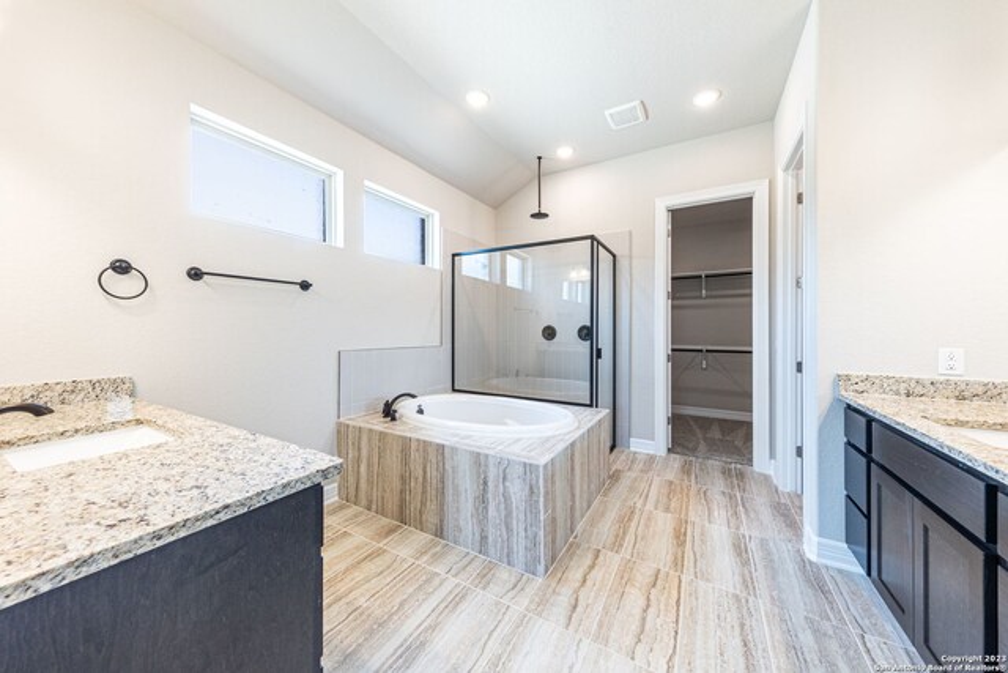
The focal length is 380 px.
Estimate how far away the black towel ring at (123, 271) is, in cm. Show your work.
Edges: (96, 279), (148, 279)
Actual span: about 22.3 cm
Span in the image = 148 - 96 = 52 px
Distance = focal length * actual span / span in the image = 380 * 22.3 / 52 = 163.0 cm
